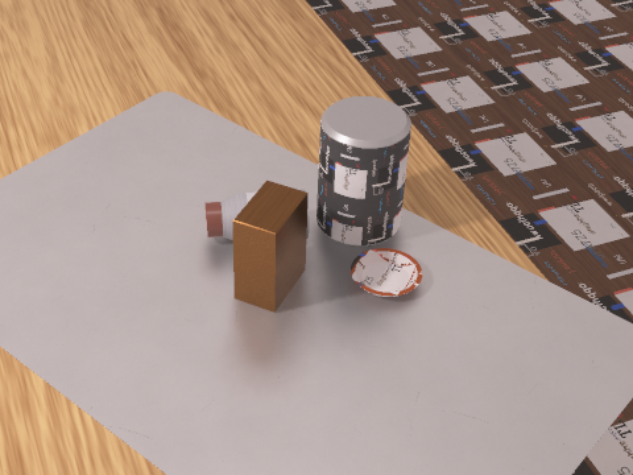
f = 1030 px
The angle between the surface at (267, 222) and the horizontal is 1°.
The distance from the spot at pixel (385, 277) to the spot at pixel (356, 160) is 0.102 meters.
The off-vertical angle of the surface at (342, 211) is 0°.
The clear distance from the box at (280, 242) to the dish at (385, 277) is 0.038 meters.
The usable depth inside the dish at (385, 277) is 0.007 meters.
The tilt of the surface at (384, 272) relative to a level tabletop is 0°.
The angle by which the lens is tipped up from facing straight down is 50°.
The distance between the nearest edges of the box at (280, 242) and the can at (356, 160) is 0.043 meters.
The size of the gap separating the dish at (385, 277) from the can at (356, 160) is 0.010 meters.
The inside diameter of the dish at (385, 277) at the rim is 0.051 meters.
